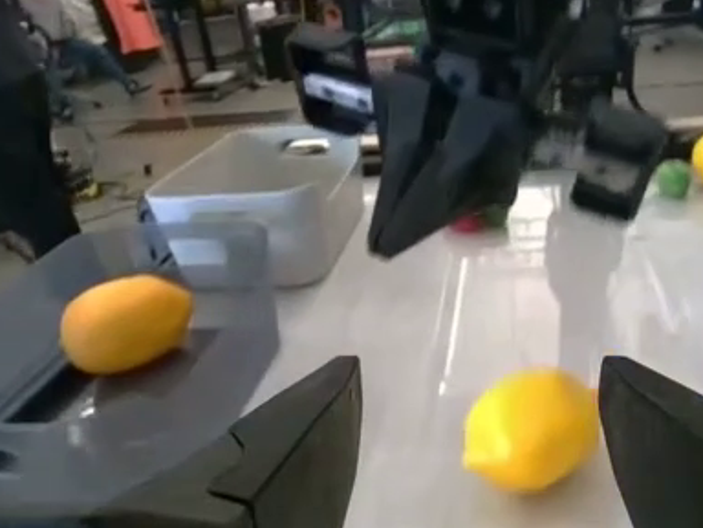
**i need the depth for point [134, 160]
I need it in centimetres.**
Approximately 388.6 centimeters.

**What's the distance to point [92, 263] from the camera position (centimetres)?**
Approximately 42.6 centimeters.

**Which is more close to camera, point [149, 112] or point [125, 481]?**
Point [125, 481].

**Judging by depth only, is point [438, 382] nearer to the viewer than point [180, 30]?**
Yep.

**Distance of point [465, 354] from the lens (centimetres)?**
Approximately 36.3 centimeters.

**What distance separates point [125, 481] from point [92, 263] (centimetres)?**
Approximately 19.7 centimeters.

